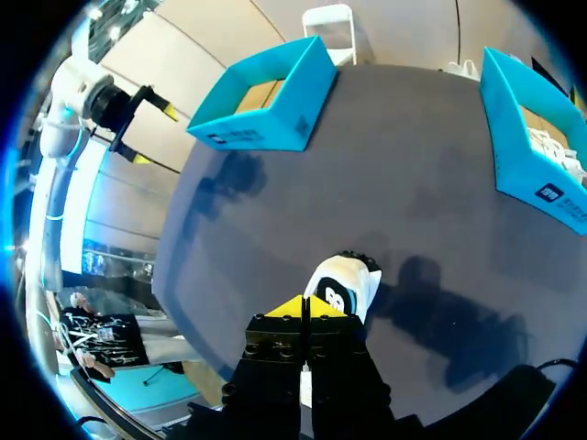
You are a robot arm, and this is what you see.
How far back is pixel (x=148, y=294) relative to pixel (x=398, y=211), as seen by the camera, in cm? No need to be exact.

117

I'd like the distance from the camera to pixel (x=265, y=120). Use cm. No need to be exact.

32

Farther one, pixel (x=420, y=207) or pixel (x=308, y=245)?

pixel (x=308, y=245)

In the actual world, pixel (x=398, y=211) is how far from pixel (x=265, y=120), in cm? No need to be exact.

29

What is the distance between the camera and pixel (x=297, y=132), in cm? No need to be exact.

36

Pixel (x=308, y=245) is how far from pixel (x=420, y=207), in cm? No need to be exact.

21

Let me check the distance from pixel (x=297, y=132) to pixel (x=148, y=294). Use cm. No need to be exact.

224

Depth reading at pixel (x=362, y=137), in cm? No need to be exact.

35

